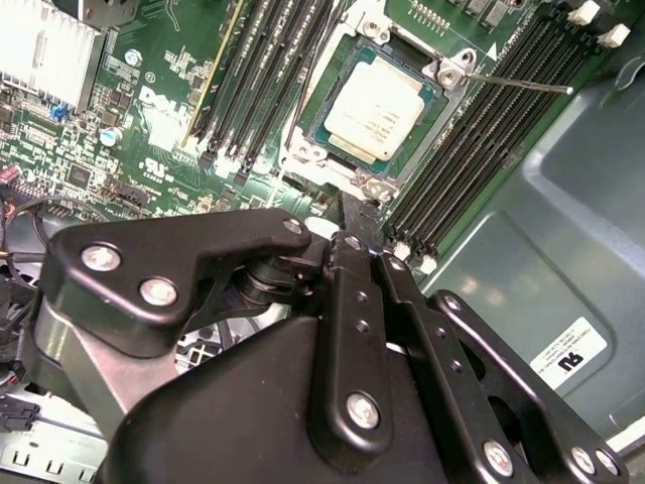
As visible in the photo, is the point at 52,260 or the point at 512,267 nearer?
the point at 52,260

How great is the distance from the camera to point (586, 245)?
0.170 metres

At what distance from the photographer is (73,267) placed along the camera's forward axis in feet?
0.212

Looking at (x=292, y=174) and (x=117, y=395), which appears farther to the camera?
(x=292, y=174)

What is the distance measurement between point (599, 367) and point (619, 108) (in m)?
0.127

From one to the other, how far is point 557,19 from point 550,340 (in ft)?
0.479

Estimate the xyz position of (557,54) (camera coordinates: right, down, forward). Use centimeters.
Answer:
(12.0, -9.4, 20.0)

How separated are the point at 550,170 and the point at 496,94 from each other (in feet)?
0.167

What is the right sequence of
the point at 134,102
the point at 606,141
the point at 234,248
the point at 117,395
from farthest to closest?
1. the point at 134,102
2. the point at 606,141
3. the point at 234,248
4. the point at 117,395

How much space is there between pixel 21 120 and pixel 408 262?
0.763ft

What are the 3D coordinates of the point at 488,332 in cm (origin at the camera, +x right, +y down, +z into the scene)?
(4.8, 2.7, 11.5)

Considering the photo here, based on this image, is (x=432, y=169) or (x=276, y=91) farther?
(x=432, y=169)

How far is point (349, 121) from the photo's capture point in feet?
0.690

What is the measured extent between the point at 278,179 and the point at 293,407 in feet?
0.590

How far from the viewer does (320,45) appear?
198 mm

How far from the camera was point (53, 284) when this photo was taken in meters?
0.066

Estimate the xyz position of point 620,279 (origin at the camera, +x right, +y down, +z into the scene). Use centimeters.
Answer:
(11.4, 1.5, 15.0)

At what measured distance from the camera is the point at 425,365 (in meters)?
0.087

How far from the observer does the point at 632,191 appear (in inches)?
6.51

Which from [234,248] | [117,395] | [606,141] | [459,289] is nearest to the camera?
[117,395]

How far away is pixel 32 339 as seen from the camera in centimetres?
7.4

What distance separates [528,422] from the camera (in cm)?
9.4

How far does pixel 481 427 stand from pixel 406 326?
0.032 meters
